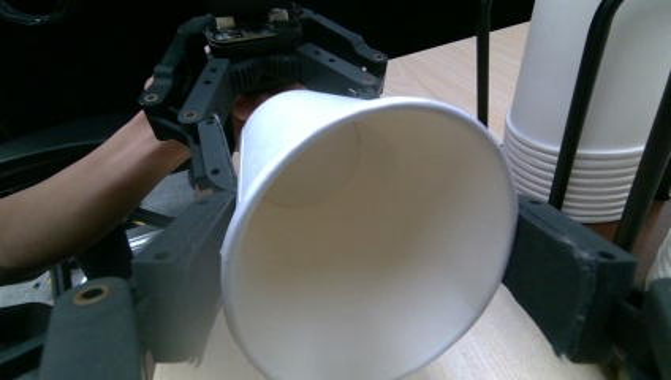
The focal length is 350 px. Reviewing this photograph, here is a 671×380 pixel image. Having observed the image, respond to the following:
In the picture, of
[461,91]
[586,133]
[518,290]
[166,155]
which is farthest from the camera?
[461,91]

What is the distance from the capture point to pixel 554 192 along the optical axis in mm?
166

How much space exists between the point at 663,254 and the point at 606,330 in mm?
104

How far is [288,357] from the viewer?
0.077 meters

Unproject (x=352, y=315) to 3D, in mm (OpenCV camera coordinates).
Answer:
(5, 35, 94)

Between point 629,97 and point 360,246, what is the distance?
133mm

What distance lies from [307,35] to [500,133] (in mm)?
188

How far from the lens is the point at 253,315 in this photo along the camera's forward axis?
76 mm

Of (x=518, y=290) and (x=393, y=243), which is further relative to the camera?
(x=393, y=243)

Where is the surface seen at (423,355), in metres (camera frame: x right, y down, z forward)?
(0.023, 0.042, 0.087)

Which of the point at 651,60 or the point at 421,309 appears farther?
the point at 651,60

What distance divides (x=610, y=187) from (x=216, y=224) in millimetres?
185

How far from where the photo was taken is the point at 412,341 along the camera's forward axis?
3.52 inches

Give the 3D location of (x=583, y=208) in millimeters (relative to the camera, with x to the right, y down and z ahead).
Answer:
(127, 10, 175)

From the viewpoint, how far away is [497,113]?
1.047 ft

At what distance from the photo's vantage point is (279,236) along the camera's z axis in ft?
0.357

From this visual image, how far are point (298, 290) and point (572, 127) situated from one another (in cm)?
13.4

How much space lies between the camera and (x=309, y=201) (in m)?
0.131

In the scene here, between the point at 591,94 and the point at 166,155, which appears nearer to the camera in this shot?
the point at 591,94

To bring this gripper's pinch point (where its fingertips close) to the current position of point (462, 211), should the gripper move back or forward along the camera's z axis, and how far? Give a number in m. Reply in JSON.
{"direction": "back", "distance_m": 0.024}

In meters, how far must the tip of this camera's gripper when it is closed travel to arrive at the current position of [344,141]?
0.026

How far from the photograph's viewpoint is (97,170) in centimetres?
25.4

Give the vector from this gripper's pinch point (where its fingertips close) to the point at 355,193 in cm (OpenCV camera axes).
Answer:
(-0.1, -0.5, 1.3)

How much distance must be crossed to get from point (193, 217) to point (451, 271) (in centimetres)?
6.6

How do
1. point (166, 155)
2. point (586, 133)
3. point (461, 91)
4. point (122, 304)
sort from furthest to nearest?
point (461, 91), point (166, 155), point (586, 133), point (122, 304)

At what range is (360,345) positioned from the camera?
88mm

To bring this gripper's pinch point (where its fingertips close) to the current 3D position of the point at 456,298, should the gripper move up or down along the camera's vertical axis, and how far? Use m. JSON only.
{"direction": "down", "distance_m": 0.022}
